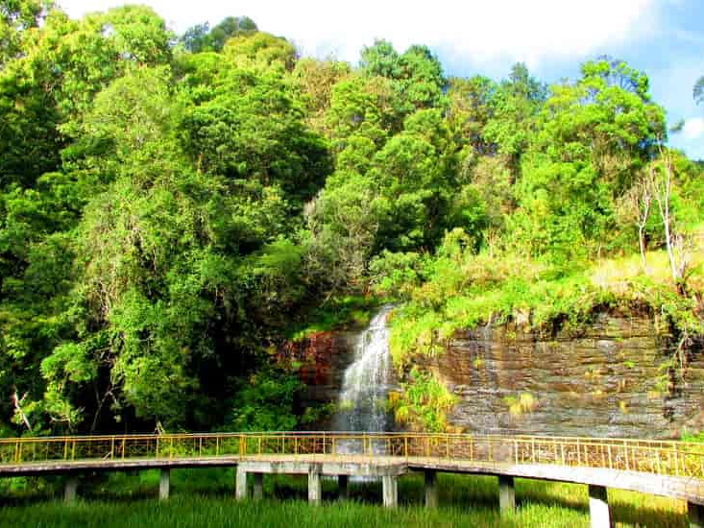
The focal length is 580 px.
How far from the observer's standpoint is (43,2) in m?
29.8

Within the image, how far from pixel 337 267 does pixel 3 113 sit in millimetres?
15449

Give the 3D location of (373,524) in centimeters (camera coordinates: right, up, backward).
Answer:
(41, -509, -1139)

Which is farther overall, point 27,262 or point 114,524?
point 27,262

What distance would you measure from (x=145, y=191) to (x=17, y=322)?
19.5 feet

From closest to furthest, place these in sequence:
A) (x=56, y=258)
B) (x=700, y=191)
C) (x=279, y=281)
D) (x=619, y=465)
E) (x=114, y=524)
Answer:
(x=114, y=524) < (x=619, y=465) < (x=56, y=258) < (x=279, y=281) < (x=700, y=191)

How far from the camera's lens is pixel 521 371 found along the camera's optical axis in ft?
61.9

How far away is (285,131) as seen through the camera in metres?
30.0

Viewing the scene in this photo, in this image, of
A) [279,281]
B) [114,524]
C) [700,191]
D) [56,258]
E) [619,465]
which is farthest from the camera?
[700,191]

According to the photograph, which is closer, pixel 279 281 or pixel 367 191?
pixel 279 281

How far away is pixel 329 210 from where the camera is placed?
27971mm

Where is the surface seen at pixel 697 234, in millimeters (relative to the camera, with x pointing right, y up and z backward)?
(13619, 1154, -22935)

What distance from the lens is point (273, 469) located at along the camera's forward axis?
15.0 meters

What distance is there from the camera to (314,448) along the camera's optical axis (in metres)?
16.5

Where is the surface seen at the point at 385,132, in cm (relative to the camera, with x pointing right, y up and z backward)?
(189, 745, -3287)

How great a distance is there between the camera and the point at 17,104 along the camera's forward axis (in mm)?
25442

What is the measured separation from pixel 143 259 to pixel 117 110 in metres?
7.22

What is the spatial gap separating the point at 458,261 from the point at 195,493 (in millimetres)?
15273

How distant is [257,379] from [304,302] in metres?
5.66

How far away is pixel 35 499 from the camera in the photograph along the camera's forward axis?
52.0 feet

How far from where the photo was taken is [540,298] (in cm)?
1978

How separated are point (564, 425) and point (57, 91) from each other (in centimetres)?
2570
